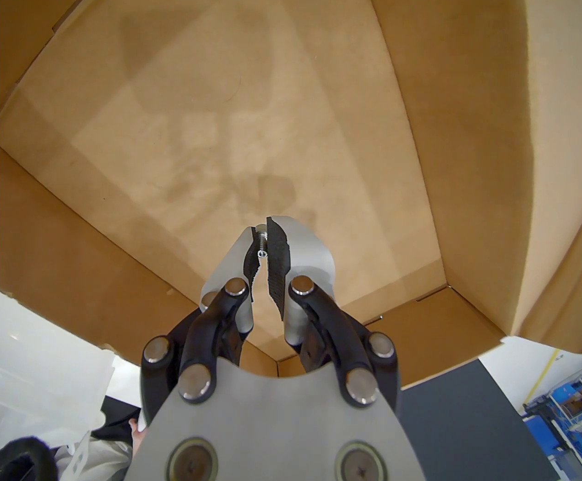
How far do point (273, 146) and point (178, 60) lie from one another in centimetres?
6.0

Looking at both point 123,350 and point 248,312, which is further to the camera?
point 123,350

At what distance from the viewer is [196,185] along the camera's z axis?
13.1 centimetres

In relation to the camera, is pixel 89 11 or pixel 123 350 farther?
pixel 123 350

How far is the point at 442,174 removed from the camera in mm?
130

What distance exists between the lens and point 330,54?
0.338 ft

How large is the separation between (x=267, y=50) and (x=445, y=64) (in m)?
0.078

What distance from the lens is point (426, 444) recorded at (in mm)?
627

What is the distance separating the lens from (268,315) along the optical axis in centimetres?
20.9

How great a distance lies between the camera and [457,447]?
0.599 meters

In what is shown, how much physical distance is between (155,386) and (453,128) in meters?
0.154

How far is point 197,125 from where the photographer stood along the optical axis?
0.370 feet

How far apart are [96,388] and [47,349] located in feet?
0.103

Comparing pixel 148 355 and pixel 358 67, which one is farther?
pixel 358 67

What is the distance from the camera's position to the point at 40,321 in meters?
0.090

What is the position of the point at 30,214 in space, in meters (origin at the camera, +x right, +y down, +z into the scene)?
(-0.142, -0.014, 0.105)

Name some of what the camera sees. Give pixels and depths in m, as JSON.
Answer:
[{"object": "cardboard box", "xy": [227, 113], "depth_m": 0.112}, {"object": "little screw", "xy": [261, 249], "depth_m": 0.123}]

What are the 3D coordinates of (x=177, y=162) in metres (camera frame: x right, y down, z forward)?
(-0.067, -0.045, 0.122)
